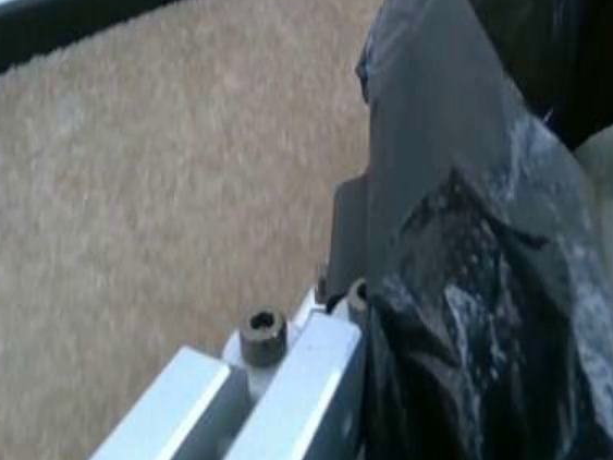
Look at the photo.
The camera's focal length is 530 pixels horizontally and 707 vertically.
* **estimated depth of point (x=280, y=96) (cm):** 54
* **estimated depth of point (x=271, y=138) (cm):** 52
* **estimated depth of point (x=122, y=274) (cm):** 46
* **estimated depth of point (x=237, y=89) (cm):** 53
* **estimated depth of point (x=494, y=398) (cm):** 8
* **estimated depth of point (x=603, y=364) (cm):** 7
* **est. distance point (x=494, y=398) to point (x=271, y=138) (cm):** 45
